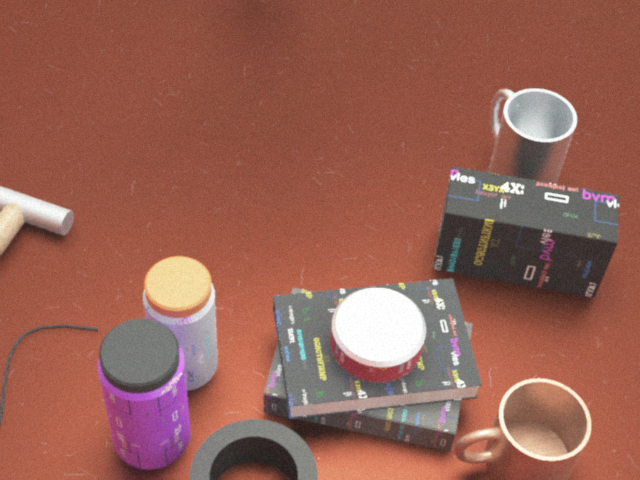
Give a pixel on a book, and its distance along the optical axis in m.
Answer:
[348,393], 1.004 m

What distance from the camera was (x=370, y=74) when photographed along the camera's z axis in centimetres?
133.6

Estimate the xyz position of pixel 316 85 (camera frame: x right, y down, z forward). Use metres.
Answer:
(-0.004, -0.181, 1.320)

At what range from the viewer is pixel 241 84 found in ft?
4.316

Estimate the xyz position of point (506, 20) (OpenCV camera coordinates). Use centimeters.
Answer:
(23.3, -27.4, 140.6)

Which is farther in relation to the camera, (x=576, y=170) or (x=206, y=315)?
(x=576, y=170)

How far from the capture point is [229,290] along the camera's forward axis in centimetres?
113.7

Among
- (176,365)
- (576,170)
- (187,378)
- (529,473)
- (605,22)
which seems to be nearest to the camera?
(176,365)

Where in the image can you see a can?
[377,335]

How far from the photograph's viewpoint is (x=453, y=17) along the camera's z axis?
1.405 m

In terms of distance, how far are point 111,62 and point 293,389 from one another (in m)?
0.521

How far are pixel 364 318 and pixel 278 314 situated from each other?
3.48 inches

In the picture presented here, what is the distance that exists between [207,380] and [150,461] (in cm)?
10.2

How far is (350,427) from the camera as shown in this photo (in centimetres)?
104.2

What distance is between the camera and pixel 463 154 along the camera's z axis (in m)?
1.265

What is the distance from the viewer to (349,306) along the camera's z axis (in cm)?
101.8

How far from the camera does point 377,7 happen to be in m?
1.410

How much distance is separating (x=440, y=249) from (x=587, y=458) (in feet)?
0.818

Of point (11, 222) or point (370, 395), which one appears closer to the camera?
point (370, 395)
